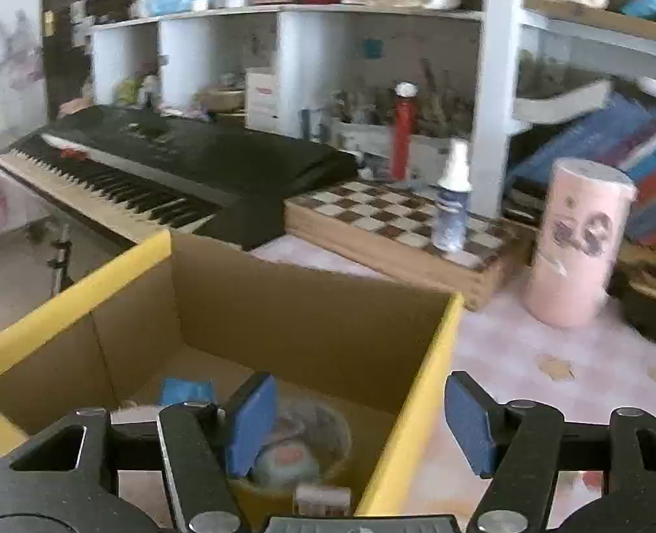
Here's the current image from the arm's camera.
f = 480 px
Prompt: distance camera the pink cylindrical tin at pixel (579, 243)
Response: ~16.7 in

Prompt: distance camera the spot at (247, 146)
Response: ~31.9 in

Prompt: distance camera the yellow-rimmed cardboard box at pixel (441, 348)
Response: ~10.5 in

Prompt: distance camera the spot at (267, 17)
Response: ~42.7 in

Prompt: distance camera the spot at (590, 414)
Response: ~14.0 in

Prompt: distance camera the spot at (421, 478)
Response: ~12.3 in

